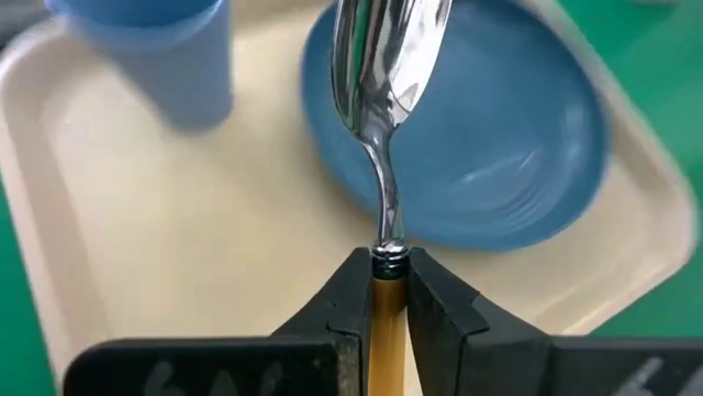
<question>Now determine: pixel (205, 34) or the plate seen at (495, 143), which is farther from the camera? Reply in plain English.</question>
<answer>Of pixel (205, 34) and the plate seen at (495, 143), the more distant from the viewpoint is the plate seen at (495, 143).</answer>
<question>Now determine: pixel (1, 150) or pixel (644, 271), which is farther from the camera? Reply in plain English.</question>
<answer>Of pixel (1, 150) and pixel (644, 271), the more distant from the viewpoint is pixel (644, 271).</answer>
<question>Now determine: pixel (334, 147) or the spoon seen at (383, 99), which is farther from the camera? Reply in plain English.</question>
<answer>Of pixel (334, 147) and the spoon seen at (383, 99), the more distant from the viewpoint is pixel (334, 147).</answer>
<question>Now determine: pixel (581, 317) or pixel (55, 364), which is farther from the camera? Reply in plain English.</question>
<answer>Of pixel (581, 317) and pixel (55, 364), the more distant from the viewpoint is pixel (581, 317).</answer>
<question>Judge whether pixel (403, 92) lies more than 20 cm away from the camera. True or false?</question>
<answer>false</answer>
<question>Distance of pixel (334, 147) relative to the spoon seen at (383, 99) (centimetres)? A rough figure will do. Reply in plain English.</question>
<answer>Going straight from the spoon seen at (383, 99) to pixel (334, 147) covers 16 cm.</answer>
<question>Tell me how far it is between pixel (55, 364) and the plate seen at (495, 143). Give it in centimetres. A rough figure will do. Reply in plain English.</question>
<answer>The actual distance between pixel (55, 364) and the plate seen at (495, 143) is close to 35 cm.</answer>
